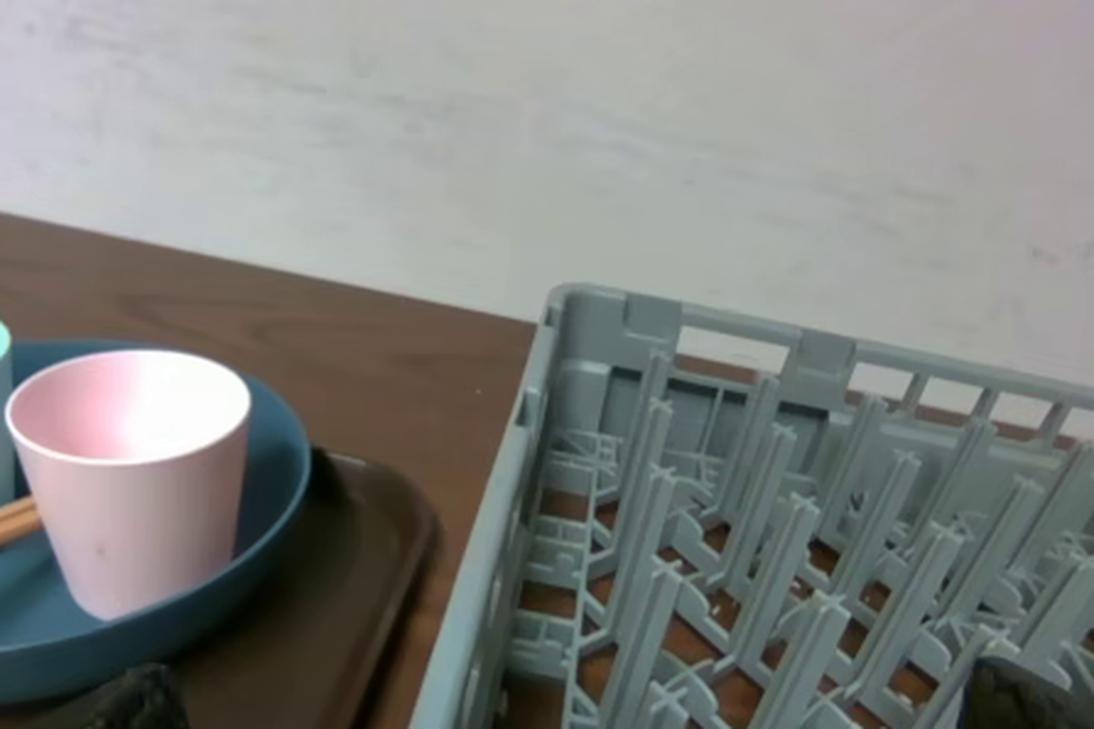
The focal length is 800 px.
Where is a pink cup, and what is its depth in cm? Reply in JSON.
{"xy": [128, 418], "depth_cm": 30.2}
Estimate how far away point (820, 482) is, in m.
0.417
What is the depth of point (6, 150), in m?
0.587
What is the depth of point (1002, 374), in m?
0.394
